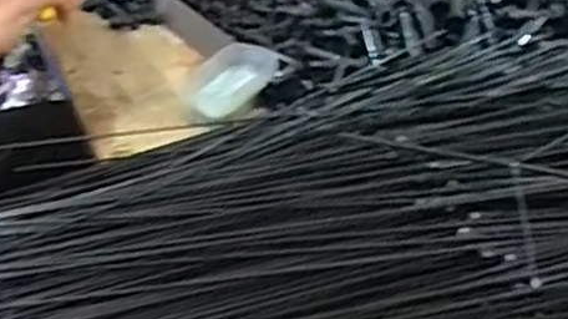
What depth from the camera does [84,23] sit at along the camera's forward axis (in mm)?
1029

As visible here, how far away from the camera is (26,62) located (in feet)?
4.019

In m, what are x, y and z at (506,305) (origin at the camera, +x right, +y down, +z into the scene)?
(0.144, 0.095, 0.511)

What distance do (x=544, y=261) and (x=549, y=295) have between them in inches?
0.88

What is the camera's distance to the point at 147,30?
3.336 feet

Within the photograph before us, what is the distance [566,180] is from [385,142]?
13.1 centimetres

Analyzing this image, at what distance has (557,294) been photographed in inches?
20.17

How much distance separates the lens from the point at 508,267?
0.514 m

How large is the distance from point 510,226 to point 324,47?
1.362 feet

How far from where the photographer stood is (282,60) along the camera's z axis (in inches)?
34.12

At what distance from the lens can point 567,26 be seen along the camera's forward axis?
33.68 inches

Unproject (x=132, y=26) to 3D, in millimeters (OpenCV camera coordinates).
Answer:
(-197, -173, 1025)

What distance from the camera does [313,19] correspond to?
954 mm

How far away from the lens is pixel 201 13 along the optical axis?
1039 millimetres

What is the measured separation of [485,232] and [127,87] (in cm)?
51.8

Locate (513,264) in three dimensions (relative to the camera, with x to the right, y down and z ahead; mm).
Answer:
(149, 68, 514)

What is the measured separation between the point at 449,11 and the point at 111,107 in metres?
0.401
